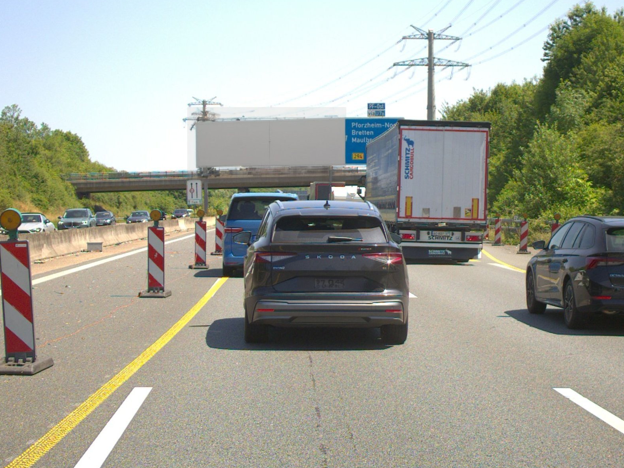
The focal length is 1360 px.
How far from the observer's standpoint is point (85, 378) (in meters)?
12.2

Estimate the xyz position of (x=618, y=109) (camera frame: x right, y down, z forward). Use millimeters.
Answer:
(17363, -7002, 76753)

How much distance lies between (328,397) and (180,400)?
119cm

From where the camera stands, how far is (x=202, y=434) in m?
9.20

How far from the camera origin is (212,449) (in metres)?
8.57

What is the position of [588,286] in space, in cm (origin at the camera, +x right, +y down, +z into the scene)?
(350, 65, 1714)

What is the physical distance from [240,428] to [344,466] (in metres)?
1.49

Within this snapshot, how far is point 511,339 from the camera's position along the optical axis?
15883mm

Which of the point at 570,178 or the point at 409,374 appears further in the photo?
the point at 570,178

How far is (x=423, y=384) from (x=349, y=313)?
2288mm

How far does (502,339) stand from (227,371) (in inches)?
171

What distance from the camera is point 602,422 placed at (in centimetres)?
975

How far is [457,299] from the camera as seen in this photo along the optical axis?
2302 cm

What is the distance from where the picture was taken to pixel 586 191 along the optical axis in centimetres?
6082

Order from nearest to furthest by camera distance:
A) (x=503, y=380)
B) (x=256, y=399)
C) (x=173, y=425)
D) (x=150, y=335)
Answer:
(x=173, y=425) < (x=256, y=399) < (x=503, y=380) < (x=150, y=335)

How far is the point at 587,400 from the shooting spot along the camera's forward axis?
35.9ft

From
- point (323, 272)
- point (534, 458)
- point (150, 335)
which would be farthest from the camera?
point (150, 335)

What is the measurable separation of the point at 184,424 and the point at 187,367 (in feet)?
10.8

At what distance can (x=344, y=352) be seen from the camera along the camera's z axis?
14.4 metres

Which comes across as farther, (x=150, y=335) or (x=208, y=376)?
(x=150, y=335)

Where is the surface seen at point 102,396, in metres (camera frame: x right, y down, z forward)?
(-1.71, 1.31, 11.11)

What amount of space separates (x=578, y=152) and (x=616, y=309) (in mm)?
50199

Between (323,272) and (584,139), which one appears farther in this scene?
(584,139)
